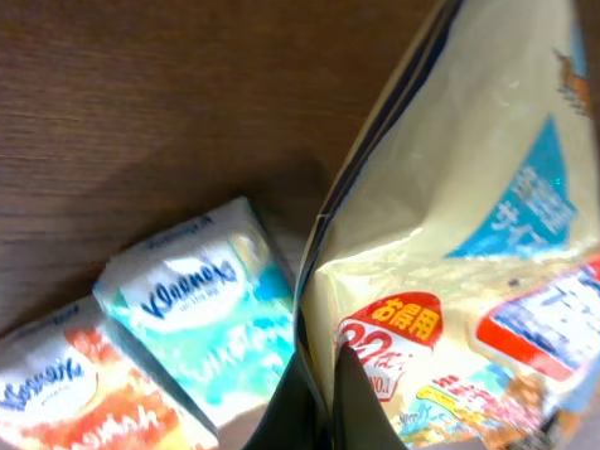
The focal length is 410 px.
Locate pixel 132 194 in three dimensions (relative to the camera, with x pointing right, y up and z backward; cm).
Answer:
(-5.4, 1.0, -13.8)

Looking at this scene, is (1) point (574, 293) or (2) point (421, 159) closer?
(2) point (421, 159)

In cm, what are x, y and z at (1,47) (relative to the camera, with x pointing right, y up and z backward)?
(-7.9, 4.7, -11.4)

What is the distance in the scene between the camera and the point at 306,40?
128 mm

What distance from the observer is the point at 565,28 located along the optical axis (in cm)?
13.6

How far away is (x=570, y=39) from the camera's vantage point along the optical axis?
13.8cm

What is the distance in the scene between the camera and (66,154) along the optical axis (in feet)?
0.422

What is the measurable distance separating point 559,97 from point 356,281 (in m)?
0.102

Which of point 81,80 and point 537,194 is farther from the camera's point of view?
point 537,194

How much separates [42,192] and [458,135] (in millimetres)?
133

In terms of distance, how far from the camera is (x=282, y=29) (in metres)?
0.125

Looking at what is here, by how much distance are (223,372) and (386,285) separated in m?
0.066

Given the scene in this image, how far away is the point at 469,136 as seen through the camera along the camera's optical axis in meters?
0.131

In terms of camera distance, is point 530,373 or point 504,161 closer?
point 504,161

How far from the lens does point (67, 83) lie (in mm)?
121

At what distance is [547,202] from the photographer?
14.4 centimetres

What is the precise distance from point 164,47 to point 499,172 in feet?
0.372

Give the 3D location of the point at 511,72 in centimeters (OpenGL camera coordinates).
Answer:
(7.1, 5.1, -13.3)

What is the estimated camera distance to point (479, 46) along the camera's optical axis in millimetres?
128

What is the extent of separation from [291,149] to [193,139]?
32 mm

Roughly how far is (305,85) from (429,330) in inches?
3.58
